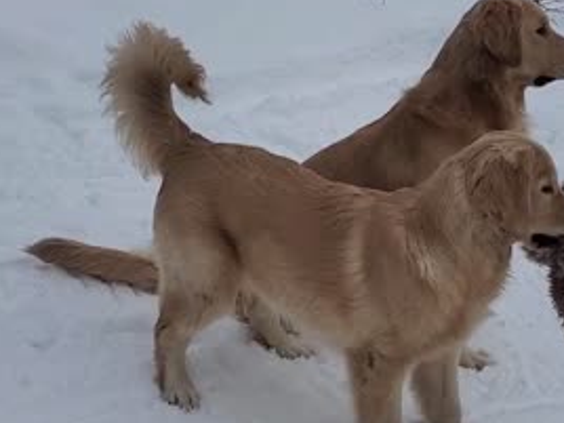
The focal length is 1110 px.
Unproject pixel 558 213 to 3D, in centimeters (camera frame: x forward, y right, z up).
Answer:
(371, 94, -1)

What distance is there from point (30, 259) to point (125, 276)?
1.64 feet

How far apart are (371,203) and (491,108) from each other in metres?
1.36

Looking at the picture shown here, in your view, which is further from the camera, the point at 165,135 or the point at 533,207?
the point at 165,135

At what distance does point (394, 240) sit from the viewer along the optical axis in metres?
3.87

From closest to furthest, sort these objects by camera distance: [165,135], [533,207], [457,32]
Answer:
1. [533,207]
2. [165,135]
3. [457,32]

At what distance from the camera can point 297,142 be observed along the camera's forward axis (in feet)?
23.1

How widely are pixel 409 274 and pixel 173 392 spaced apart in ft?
3.59

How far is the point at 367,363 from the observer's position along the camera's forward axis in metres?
3.93

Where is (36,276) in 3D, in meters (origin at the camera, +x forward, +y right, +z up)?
(5.04, -1.08, -0.29)

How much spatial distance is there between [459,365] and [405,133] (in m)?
1.07

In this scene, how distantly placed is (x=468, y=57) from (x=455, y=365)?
1644mm

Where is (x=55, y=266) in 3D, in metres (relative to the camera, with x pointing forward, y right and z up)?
(5.06, -1.00, -0.25)

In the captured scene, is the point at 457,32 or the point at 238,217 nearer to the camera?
the point at 238,217

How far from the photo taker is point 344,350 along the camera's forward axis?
4032 mm

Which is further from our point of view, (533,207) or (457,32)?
(457,32)

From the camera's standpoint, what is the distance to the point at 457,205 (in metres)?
3.75

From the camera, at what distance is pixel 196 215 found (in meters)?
4.19

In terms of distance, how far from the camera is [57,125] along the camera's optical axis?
22.8 feet

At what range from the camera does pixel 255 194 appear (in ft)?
13.6

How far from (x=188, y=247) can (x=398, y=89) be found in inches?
160

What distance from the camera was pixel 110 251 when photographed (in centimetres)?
502

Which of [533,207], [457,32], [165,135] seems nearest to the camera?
[533,207]
